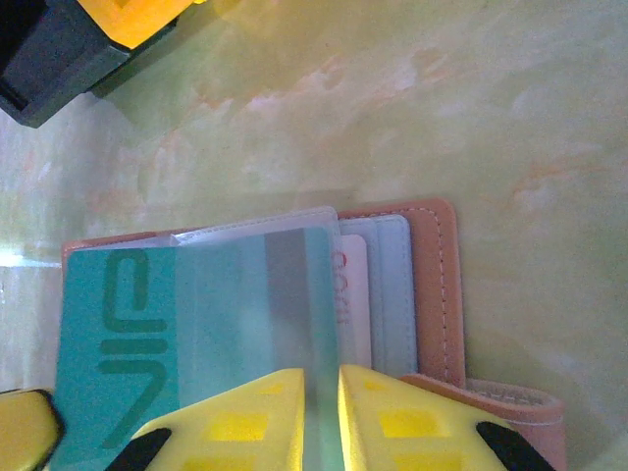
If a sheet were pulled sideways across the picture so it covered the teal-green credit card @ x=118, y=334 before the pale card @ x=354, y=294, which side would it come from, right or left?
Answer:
left
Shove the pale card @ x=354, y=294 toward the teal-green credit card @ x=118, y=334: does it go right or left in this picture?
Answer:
left
